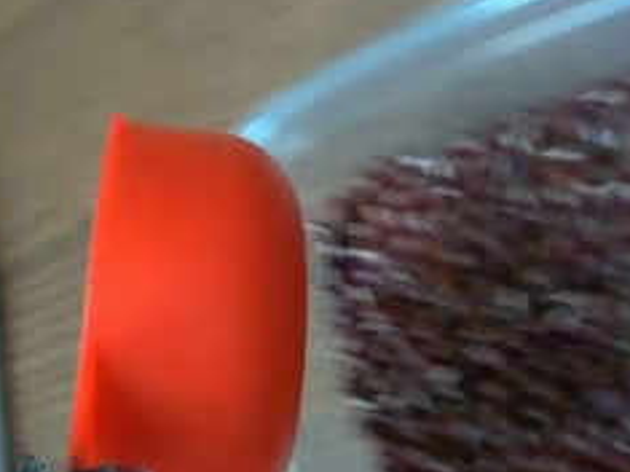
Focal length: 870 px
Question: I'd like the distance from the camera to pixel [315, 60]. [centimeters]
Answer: 29.8 centimeters.

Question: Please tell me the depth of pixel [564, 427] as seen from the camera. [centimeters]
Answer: Somewhere near 21.8 centimeters.

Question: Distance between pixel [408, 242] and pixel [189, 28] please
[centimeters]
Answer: Roughly 14.2 centimeters.

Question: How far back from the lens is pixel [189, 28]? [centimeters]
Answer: Its depth is about 33.0 centimeters.

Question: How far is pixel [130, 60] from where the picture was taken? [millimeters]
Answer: 347 millimeters.

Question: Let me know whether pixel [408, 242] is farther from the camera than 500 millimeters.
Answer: No

